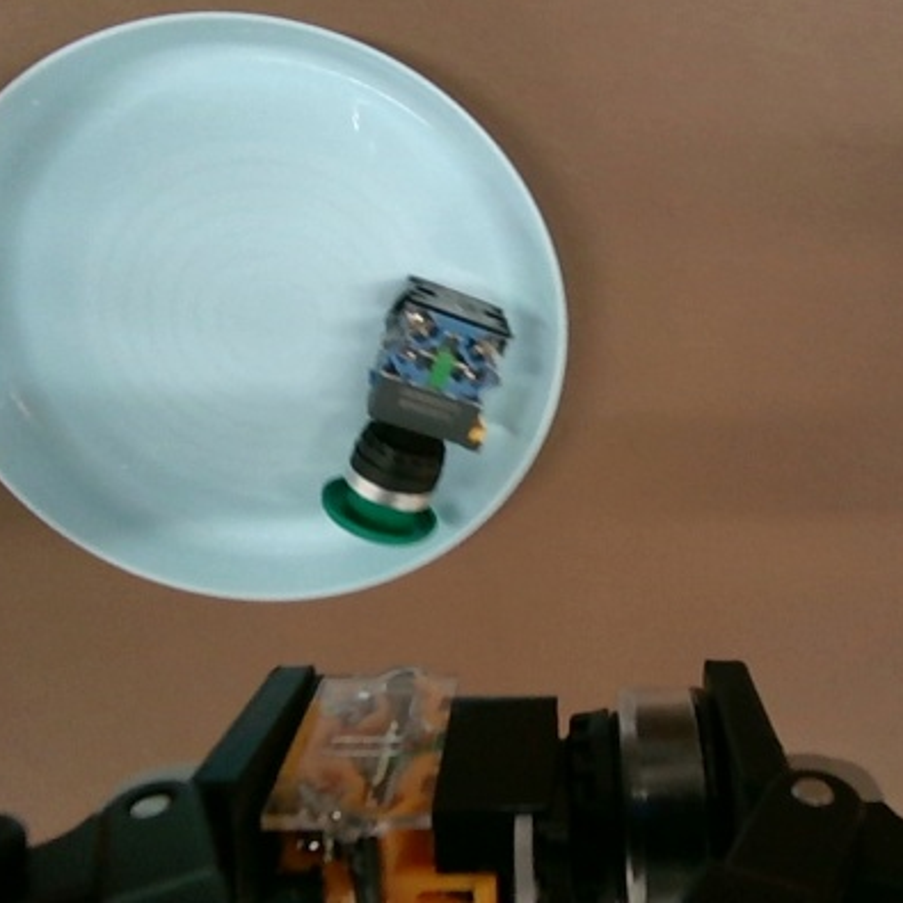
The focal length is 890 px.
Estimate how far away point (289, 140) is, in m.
0.264
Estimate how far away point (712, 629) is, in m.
0.351
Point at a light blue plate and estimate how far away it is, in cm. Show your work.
Location: (181, 222)
Endpoints: (243, 17), (243, 597)
Span in the image = 597 - 17 = 580 px
Real span ≈ 18.5 cm
Depth = focal length × real span / span in the image = 890 × 18.5 / 580 = 28.4 cm
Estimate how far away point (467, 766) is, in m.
0.126
